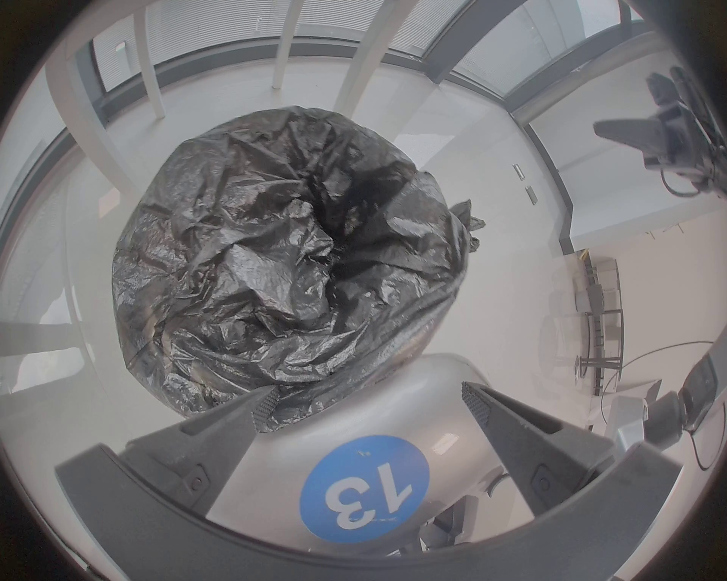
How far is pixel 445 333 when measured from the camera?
1.473 feet

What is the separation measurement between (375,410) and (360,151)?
8.43 inches

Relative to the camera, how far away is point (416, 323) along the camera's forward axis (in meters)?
0.109

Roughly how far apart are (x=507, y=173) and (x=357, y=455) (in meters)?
1.261

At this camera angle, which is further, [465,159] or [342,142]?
[465,159]

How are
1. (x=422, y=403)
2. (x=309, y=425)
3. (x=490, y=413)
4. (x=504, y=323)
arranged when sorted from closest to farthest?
1. (x=490, y=413)
2. (x=309, y=425)
3. (x=422, y=403)
4. (x=504, y=323)

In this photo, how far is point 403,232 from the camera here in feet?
0.462

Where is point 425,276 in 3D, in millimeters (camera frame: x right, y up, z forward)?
(43, 10, 130)

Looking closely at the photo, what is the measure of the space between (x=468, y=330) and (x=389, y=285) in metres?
0.455

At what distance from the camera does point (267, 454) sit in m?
0.093

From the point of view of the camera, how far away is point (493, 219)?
62.2 cm

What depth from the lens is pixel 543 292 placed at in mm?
738

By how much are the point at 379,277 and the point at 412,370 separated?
0.318 ft

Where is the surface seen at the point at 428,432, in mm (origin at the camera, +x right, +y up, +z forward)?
(56, -122, 140)

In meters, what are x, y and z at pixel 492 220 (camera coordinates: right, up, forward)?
(0.477, 0.257, 0.618)

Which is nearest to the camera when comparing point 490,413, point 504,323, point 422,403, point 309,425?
point 490,413

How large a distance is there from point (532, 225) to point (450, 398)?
43.92 inches

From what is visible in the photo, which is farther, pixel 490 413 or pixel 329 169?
pixel 329 169

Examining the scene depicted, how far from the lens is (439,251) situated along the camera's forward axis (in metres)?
0.133

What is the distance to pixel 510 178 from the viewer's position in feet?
2.581

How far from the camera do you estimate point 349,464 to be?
0.105 m

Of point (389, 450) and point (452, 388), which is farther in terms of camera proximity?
point (452, 388)

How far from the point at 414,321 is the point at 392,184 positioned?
0.389 ft
